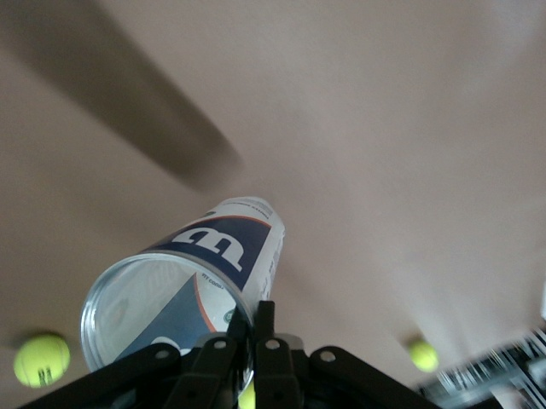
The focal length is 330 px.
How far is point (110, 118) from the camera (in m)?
0.316
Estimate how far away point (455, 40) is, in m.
0.347
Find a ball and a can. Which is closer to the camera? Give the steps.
Ball: at (43, 360), depth ≈ 44.8 cm
Can: at (175, 293), depth ≈ 21.3 cm
Depths: 21.3 < 44.8
Answer: can
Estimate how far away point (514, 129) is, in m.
0.449
